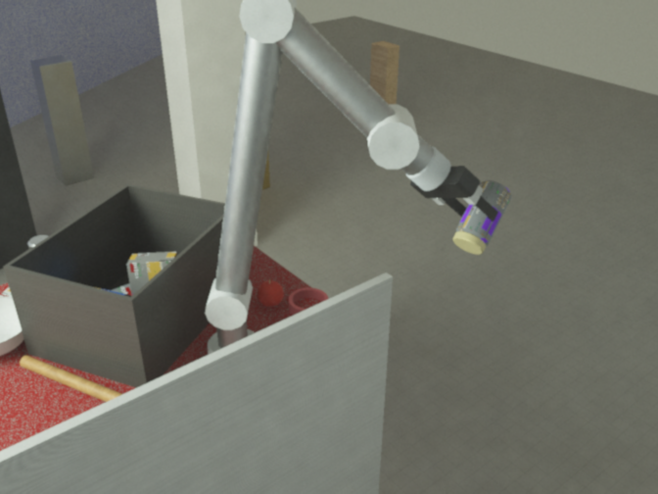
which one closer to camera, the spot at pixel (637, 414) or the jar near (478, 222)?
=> jar near (478, 222)
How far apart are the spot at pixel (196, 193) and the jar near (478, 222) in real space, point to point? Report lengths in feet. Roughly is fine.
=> 6
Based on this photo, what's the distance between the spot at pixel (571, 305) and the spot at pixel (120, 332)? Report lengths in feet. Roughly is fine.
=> 7
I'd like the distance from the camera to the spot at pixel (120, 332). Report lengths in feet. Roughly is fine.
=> 4
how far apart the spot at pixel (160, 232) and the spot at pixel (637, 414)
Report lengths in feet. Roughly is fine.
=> 6
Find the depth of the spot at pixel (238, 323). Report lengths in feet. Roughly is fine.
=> 4
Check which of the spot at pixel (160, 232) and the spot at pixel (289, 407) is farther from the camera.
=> spot at pixel (160, 232)
